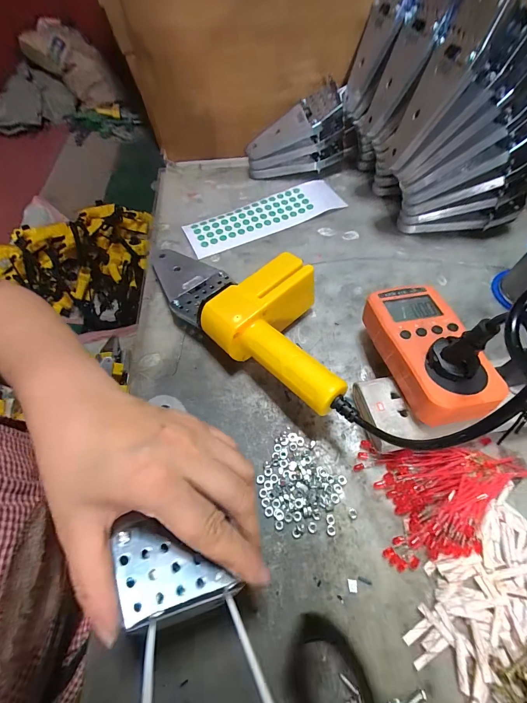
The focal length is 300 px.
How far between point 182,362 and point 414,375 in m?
0.212

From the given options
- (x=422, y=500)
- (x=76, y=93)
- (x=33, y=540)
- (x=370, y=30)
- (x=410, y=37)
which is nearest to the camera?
(x=33, y=540)

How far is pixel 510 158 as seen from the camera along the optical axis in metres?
0.311

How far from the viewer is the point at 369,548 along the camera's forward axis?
22.6 centimetres

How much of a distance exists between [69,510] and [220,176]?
46.7 cm

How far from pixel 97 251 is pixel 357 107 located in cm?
114.2

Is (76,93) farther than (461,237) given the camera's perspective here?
Yes

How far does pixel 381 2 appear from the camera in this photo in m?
0.359

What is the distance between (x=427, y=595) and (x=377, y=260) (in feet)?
1.069

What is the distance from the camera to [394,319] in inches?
10.39

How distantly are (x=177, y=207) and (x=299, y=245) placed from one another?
0.208 m

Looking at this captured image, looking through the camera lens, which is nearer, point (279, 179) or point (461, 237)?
point (461, 237)

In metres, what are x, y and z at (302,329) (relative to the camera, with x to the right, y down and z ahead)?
(0.042, -0.023, 0.329)

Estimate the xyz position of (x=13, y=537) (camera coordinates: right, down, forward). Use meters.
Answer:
(-0.152, 0.114, 0.185)

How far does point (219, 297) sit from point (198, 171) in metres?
0.299

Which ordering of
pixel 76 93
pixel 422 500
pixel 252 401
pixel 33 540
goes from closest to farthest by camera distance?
pixel 33 540
pixel 422 500
pixel 252 401
pixel 76 93

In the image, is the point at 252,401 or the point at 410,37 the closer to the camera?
the point at 252,401

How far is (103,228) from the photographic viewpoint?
1.173 meters

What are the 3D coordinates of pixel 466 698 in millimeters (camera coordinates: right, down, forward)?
(125, 214, 187)

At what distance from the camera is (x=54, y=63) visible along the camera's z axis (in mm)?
1656

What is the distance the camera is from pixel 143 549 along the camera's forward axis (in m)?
0.161

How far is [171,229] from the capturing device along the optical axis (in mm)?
411

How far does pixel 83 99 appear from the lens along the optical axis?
5.908 ft
